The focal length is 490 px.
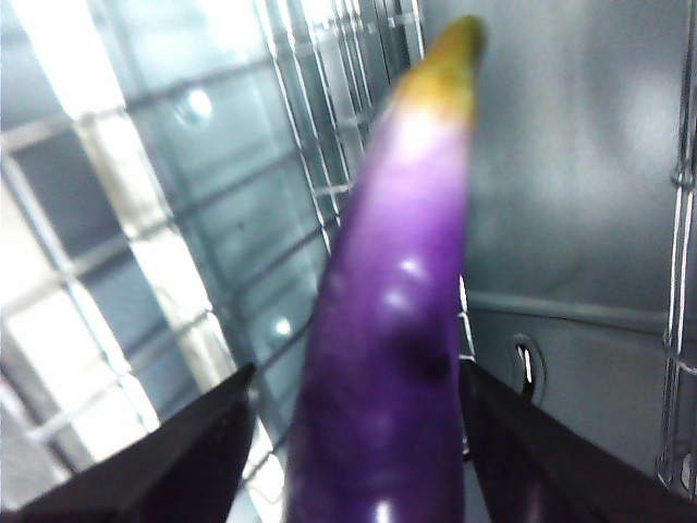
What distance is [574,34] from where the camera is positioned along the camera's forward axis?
24.2 cm

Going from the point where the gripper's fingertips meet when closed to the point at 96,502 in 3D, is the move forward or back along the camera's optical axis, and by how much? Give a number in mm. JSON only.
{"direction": "back", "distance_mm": 55}

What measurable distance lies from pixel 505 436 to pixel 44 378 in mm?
139

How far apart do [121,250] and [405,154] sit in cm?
10.2

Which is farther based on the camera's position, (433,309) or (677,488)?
(677,488)

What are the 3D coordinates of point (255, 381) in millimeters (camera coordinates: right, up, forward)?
(-24, -29, 118)

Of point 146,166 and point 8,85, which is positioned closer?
point 8,85

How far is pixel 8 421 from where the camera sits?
146 millimetres

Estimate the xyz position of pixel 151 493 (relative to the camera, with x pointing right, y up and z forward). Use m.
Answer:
(-0.030, -0.034, 0.072)

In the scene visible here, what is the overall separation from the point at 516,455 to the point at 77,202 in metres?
0.143

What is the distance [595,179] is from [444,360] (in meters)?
0.195

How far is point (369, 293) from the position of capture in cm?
11.9

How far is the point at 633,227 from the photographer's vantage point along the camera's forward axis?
0.268 metres

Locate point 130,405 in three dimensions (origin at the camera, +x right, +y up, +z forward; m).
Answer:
(-0.081, -0.052, 0.176)

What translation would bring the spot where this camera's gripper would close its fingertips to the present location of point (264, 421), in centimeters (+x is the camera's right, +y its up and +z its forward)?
(-4.4, -4.4, 10.3)

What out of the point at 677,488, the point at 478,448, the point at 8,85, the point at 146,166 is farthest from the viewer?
the point at 677,488

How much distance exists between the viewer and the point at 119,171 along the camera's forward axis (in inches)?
6.40

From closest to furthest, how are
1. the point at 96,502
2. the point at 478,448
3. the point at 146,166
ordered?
the point at 96,502 < the point at 478,448 < the point at 146,166

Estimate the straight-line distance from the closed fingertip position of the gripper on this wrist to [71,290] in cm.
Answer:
10.0

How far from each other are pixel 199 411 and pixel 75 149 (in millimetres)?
101

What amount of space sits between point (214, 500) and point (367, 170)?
0.089 metres

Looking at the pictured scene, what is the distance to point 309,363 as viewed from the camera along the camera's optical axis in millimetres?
122

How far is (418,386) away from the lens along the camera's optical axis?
0.371ft

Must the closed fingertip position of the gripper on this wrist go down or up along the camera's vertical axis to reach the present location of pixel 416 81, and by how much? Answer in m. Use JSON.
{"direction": "up", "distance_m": 0.083}

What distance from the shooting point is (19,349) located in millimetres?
147

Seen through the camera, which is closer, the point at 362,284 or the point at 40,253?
the point at 362,284

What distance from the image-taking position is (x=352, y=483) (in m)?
0.107
